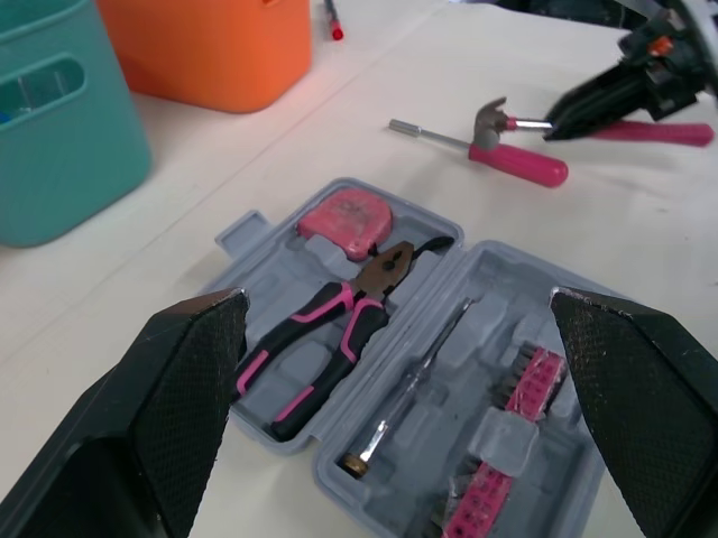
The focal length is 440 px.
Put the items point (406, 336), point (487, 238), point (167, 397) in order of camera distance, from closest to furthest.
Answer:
point (167, 397), point (406, 336), point (487, 238)

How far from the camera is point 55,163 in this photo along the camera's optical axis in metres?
0.320

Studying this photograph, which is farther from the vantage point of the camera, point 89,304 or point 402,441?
point 89,304

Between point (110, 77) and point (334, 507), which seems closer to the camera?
point (334, 507)

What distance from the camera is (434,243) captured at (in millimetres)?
314

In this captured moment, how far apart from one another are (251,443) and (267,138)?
30.0 cm

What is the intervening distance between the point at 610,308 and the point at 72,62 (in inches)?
14.33

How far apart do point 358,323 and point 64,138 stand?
0.254 m

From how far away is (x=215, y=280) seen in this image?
0.295 meters

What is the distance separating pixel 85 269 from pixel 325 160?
21.8 cm

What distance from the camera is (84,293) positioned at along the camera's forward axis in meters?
0.317

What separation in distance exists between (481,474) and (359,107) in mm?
379

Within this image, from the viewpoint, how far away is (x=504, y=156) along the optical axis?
1.267ft

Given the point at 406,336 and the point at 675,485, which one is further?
the point at 406,336

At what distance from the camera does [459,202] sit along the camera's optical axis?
36.8 centimetres

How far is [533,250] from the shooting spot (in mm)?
331

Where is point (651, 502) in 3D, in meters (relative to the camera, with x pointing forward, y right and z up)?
(0.068, 0.045, -0.037)

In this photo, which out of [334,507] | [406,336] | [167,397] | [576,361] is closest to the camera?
[167,397]

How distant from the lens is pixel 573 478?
0.216 m

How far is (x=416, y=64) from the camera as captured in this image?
52.9 cm

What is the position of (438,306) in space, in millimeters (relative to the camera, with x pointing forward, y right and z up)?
(278, 47, -24)

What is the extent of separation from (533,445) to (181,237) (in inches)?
11.34

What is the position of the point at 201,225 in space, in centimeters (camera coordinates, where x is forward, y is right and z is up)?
(35.8, -13.2, 3.4)
